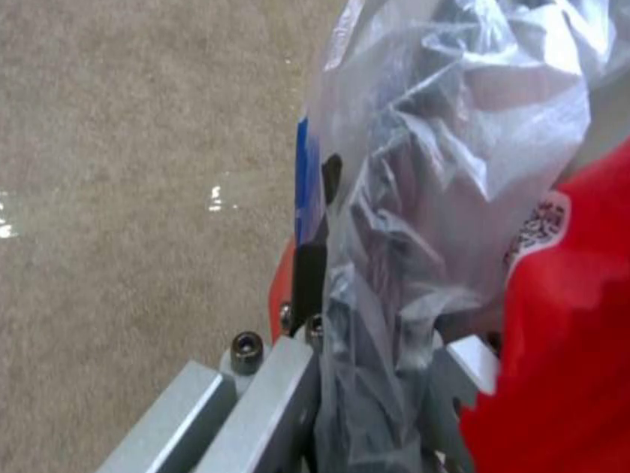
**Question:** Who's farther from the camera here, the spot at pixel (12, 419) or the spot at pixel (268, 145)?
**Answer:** the spot at pixel (268, 145)

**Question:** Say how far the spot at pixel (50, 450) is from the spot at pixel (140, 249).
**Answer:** ~16.8 centimetres

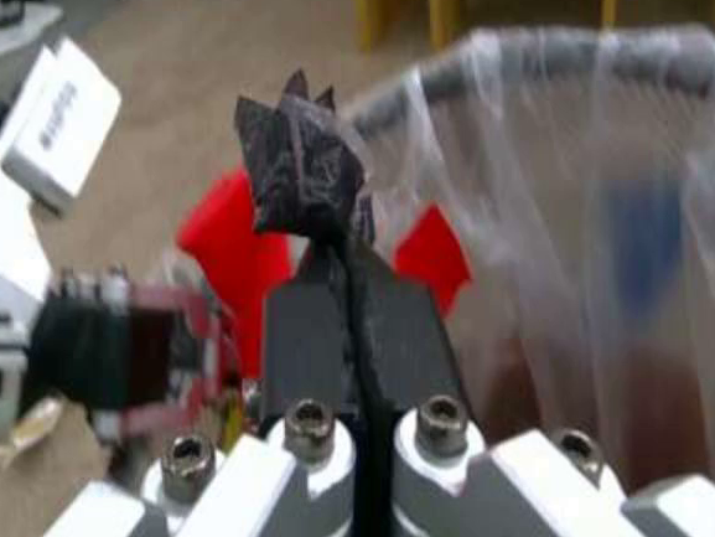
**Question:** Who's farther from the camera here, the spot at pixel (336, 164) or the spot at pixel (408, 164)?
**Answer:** the spot at pixel (408, 164)

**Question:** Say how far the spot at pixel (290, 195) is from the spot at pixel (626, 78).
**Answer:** ~12.7 centimetres

